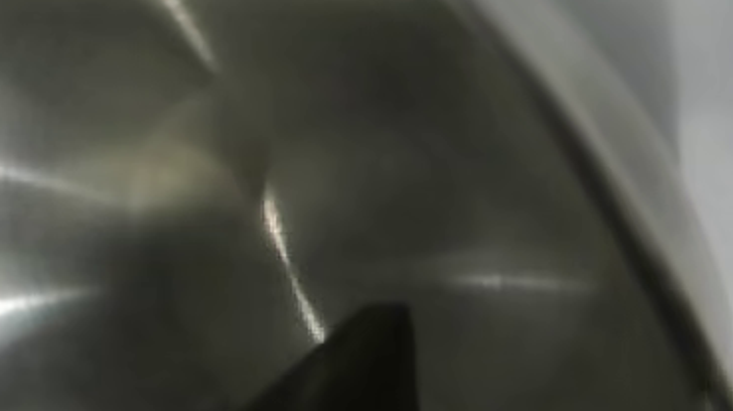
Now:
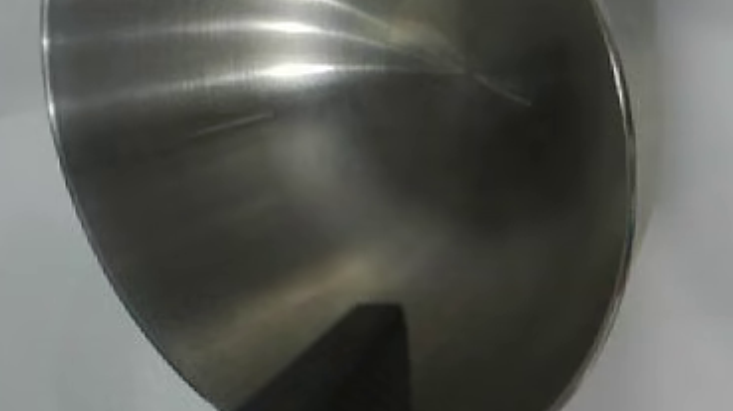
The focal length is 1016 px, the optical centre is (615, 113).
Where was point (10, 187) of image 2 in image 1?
out of view
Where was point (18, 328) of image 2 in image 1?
out of view
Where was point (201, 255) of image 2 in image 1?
out of view
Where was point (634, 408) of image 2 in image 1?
out of view
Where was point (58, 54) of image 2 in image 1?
out of view
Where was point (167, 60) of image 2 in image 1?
out of view
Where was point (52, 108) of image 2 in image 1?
out of view
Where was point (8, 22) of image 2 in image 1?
out of view
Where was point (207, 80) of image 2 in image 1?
out of view
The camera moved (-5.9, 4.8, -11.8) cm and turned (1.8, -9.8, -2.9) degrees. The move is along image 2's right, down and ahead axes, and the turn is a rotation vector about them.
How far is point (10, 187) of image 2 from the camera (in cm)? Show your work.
In image 1: out of view, so can't triangulate
Depth ~ 44.3 cm
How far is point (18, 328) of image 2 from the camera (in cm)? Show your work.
In image 1: out of view, so can't triangulate
Depth ~ 45.9 cm
